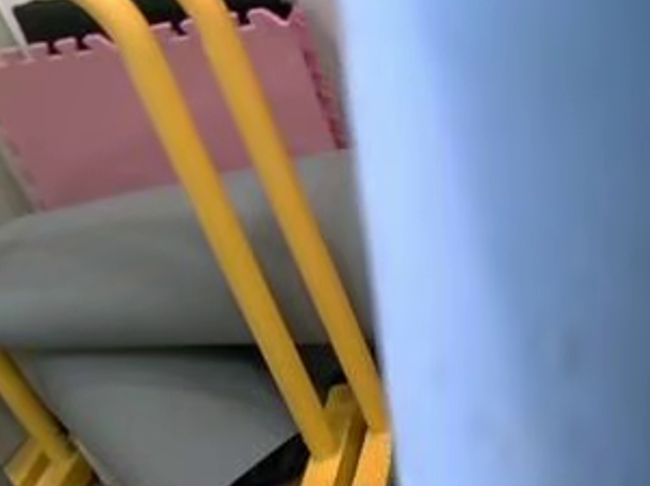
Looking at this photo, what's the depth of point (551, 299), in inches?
2.1 in
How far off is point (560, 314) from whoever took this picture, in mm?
53 mm
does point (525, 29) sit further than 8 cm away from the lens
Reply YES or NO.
NO
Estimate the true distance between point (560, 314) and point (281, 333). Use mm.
929 mm
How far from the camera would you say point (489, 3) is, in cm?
6.0 cm
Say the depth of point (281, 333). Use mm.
975 mm
